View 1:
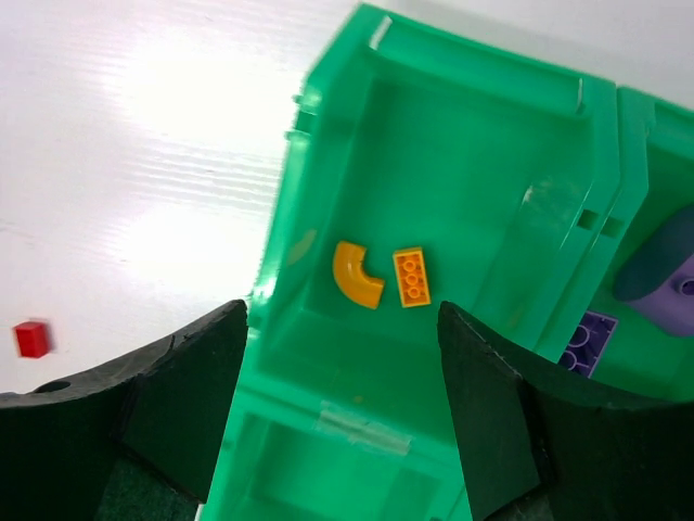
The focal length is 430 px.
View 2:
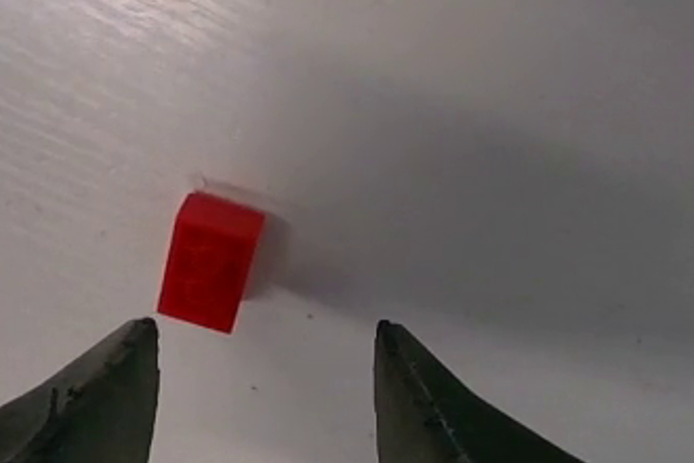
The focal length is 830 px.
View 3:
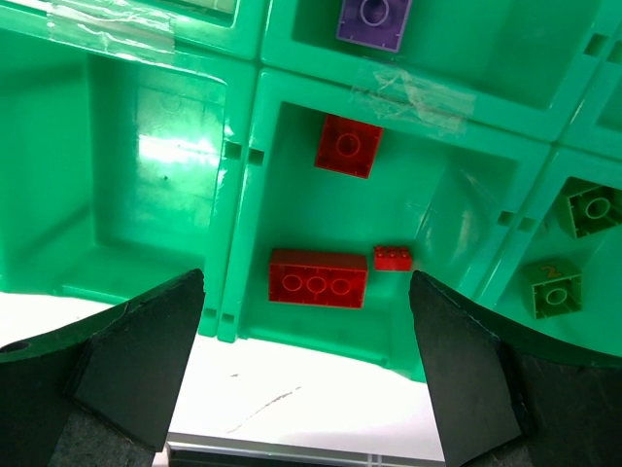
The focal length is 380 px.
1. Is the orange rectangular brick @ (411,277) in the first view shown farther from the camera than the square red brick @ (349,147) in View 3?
yes
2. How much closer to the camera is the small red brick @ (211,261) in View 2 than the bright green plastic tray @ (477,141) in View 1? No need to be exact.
7 cm
